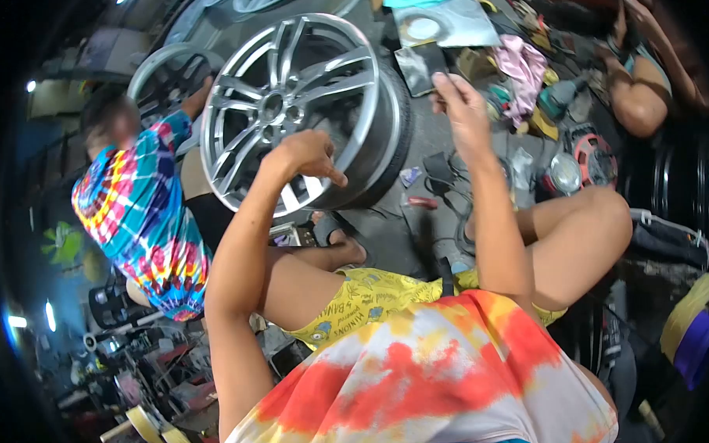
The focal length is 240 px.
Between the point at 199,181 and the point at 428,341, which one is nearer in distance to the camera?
the point at 428,341

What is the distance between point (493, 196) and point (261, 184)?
0.996 ft

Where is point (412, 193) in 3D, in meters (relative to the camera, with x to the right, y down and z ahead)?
(0.176, -0.084, 0.712)

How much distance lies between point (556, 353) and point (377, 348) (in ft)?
0.660

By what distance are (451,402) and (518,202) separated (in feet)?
2.099

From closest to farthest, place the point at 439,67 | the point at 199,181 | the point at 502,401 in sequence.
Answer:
the point at 502,401
the point at 439,67
the point at 199,181

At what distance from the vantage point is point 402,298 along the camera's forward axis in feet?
1.527

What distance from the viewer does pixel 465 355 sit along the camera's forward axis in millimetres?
194

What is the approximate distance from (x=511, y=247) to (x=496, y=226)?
39 mm

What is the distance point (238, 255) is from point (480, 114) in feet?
1.183

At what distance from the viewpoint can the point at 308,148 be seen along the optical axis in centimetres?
30.3

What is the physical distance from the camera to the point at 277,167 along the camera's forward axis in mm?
279

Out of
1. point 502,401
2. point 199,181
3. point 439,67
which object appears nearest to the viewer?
point 502,401

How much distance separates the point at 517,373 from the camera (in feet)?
0.528

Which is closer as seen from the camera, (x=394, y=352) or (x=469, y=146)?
(x=394, y=352)

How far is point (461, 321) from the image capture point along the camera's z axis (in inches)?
10.59

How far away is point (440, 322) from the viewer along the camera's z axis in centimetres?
25.6

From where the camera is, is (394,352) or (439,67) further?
(439,67)

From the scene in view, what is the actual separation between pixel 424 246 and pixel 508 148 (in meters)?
0.406

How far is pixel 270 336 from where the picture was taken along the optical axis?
106.2cm

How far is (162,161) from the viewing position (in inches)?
20.14

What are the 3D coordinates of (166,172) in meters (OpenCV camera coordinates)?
(-0.541, -0.145, 0.523)

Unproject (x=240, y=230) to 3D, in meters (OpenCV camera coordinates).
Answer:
(-0.143, 0.010, 0.275)
